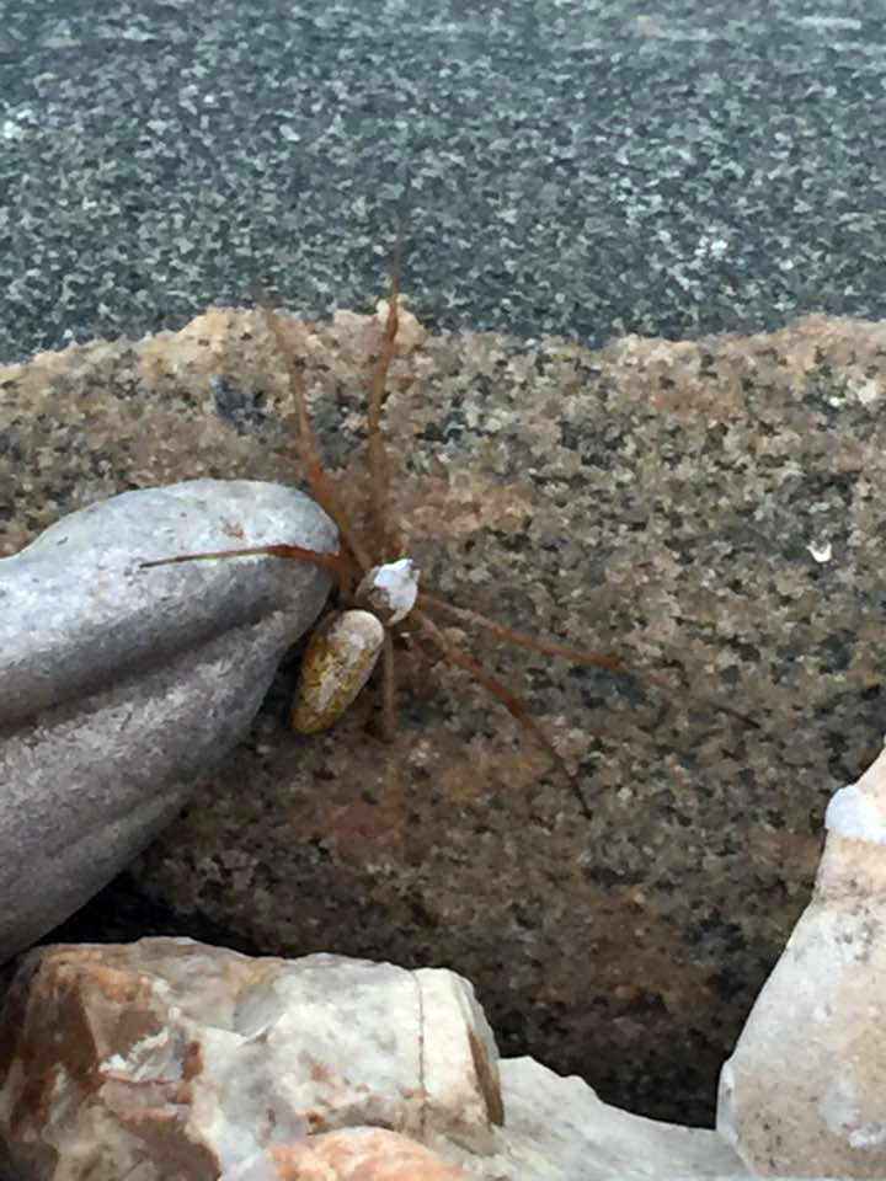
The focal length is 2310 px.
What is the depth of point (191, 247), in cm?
30.0
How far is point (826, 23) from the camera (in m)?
0.322
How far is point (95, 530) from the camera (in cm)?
26.7
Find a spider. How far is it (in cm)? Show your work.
Pixel: (391, 584)
Edge pixels: (259, 304), (588, 816)
Span in the image = sqrt((588 - 259)**2 + (816 - 304)**2) = 609 px
Physical span ~ 7.6 cm
Depth = focal length * physical span / span in the image = 2310 * 7.6 / 609 = 28.8 cm
